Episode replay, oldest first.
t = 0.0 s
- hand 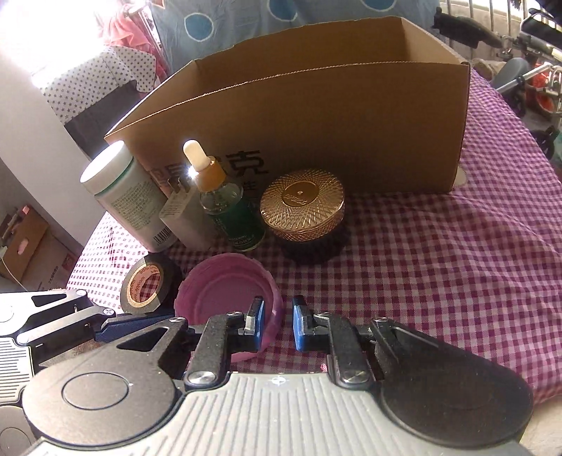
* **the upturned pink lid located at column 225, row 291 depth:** 16.5 centimetres.
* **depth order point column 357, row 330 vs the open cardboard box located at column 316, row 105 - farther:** The open cardboard box located at column 316, row 105.
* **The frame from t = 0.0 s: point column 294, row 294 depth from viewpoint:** 16.9 centimetres.
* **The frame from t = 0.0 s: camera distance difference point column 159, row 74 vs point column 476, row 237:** 124.9 centimetres.
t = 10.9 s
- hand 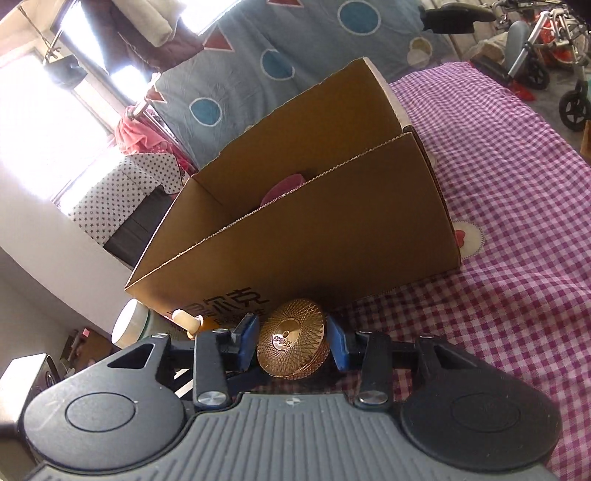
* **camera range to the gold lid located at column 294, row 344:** 14.6 centimetres.
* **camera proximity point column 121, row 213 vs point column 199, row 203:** Point column 199, row 203.
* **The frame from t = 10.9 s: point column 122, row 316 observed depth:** 22.4 centimetres.
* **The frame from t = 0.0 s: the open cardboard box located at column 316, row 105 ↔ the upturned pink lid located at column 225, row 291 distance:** 13.1 centimetres.
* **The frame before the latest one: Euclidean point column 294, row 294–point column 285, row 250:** 3.1 centimetres.
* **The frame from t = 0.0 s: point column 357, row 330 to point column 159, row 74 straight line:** 194.1 centimetres.
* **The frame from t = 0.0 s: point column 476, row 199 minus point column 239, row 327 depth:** 6.5 centimetres.
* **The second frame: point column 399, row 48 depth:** 103.5 centimetres.
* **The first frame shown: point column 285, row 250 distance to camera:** 18.0 centimetres.
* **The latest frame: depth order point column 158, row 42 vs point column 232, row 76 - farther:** Point column 232, row 76.
